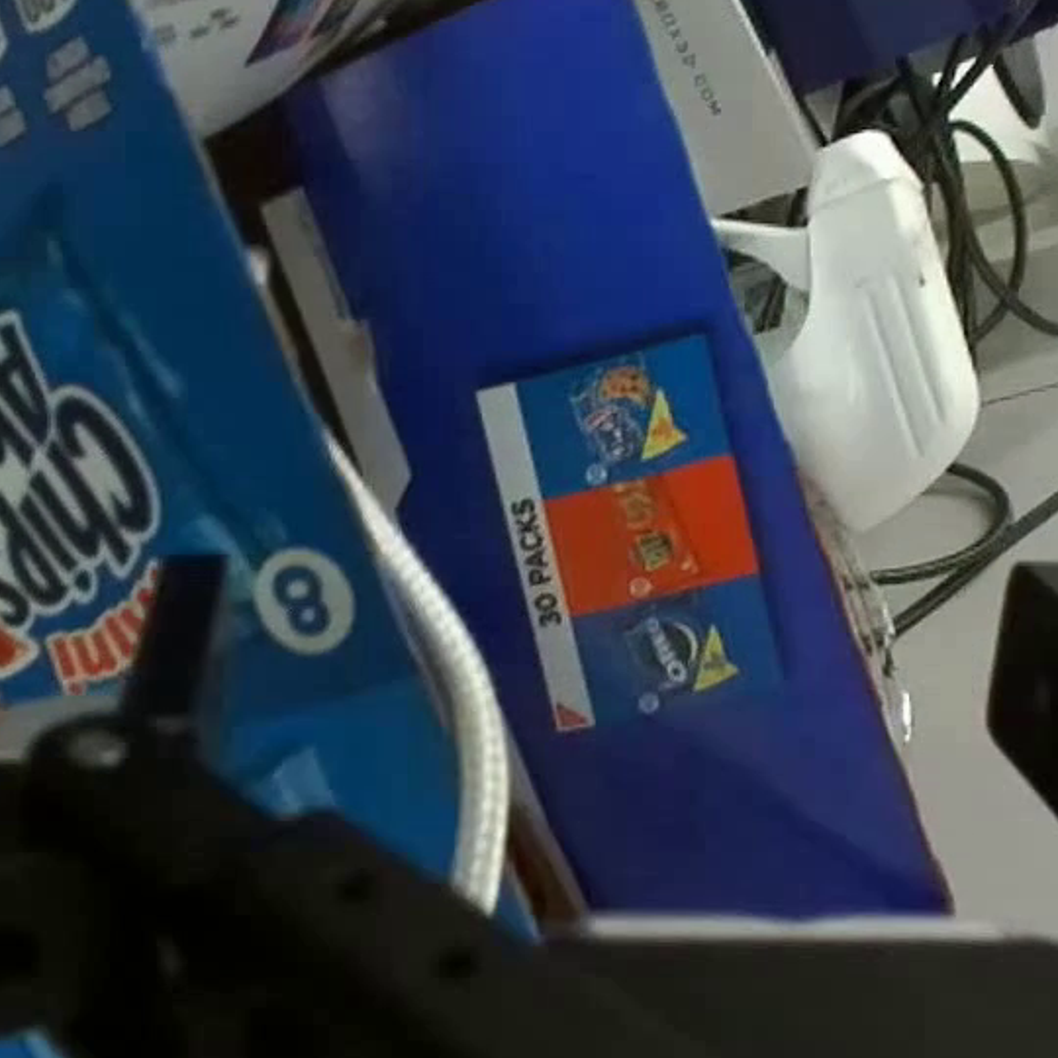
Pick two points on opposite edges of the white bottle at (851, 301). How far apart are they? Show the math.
True span ≈ 8.2 cm
Edges: (811, 187), (919, 494)
Span in the image = √((919 - 811)² + (494 - 187)²) = 325 px
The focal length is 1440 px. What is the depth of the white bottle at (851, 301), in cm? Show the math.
Depth = focal length · true span / span in the image = 1440 · 8.2 / 325 = 36.3 cm
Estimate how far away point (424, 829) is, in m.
0.186
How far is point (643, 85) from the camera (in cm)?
27.7
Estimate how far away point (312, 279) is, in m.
0.306
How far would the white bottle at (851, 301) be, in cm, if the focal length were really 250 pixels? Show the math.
Depth = focal length · true span / span in the image = 250 · 8.2 / 325 = 6.3 cm
